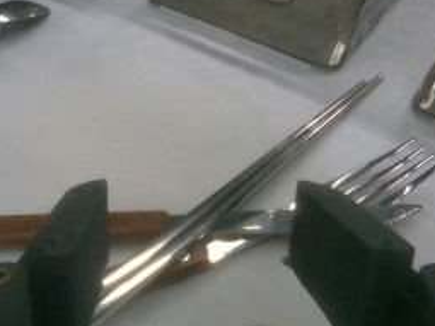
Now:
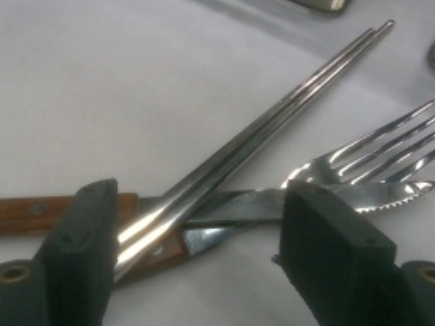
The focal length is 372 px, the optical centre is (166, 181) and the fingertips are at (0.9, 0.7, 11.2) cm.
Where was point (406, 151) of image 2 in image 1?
[394, 179]
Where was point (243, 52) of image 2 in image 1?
[255, 98]
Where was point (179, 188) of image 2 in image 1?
[202, 207]
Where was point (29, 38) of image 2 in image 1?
[74, 85]
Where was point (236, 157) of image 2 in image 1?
[250, 183]
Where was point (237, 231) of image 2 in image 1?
[253, 243]
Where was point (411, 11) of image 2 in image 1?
[398, 67]
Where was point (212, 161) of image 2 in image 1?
[229, 186]
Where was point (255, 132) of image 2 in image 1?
[266, 163]
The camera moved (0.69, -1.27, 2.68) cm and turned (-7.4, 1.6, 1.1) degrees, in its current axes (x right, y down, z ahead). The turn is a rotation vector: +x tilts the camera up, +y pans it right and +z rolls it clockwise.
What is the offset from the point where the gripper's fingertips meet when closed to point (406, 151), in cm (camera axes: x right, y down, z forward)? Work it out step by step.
Match in image 1: (394, 179)
Lens distortion: small
Corrected for the turn = (394, 179) rotated by (7.4, -1.6, -1.1) degrees = (382, 127)
Parallax in x = 382 - 406 = -24 px
Pixels from centre = 382 - 166 = 216 px
Depth = (focal length · move right - pixels from centre · move ahead) / parallax = (372 · 0.69 - 216 · 2.68) / (-24) = (256.68 - 578.88) / (-24) = -322.2 / (-24) = 13.4 cm
Right of the camera = (x - centre x) · depth / focal length = (406 - 166) · 13.4 / 372 = 8.6 cm
Down from the camera = (y - centre y) · depth / focal length = (151 - 181) · 13.4 / 372 = -1.1 cm
Offset = (right, down, depth) - fingertips = (8.6, -1.1, 13.4) - (0.9, 0.7, 11.2) = (7.7, -1.8, 2.2) cm
Is that point where the fingertips would close? no
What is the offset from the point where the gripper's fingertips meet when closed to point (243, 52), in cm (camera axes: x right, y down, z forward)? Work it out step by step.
Match in image 1: (255, 98)
Lens distortion: small
Corrected for the turn = (255, 98) rotated by (7.4, -1.6, -1.1) degrees = (245, 45)
Parallax in y = 45 - 52 = -7 px, too small to triangulate
Depth ≈ 17.8 cm
Right of the camera = (x - centre x) · depth / focal length = (243 - 166) · 17.8 / 372 = 3.7 cm
Down from the camera = (y - centre y) · depth / focal length = (52 - 181) · 17.8 / 372 = -6.2 cm
Offset = (right, down, depth) - fingertips = (3.7, -6.2, 17.8) - (0.9, 0.7, 11.2) = (2.8, -6.9, 6.6) cm
Is that point where the fingertips would close? no
